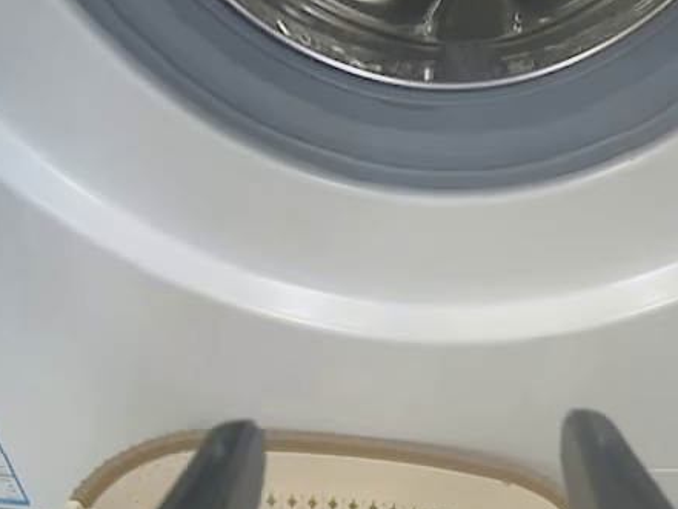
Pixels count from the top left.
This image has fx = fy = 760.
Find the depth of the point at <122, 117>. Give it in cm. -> 32.9 centimeters.
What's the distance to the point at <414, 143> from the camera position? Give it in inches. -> 12.9 inches.
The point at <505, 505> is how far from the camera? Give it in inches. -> 16.4 inches.
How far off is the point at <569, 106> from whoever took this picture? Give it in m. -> 0.309 meters.
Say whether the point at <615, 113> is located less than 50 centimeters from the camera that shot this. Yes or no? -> Yes.
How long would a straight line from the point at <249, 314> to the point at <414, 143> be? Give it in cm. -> 11.6 centimeters.
